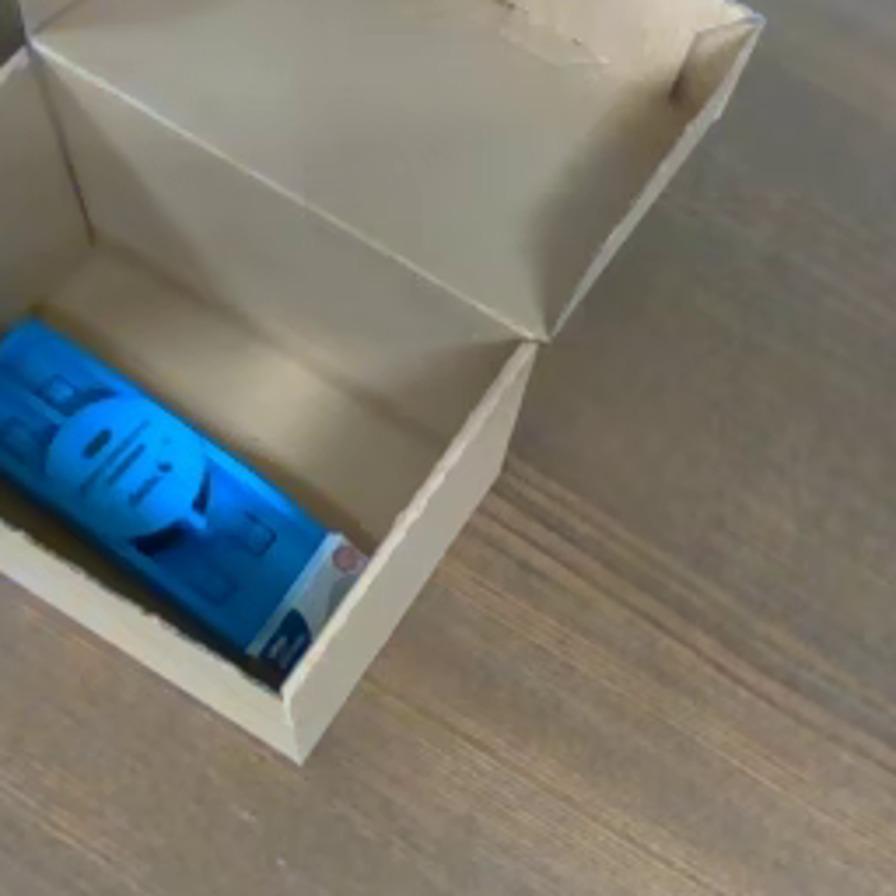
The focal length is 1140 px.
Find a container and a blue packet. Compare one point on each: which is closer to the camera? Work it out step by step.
Container: pixel (407, 547), depth ≈ 34.3 cm
Blue packet: pixel (127, 491), depth ≈ 39.3 cm
Comparison: 34.3 < 39.3
Closer: container
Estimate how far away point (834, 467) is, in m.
0.45
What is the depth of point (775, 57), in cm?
51.5
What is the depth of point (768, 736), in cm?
41.8
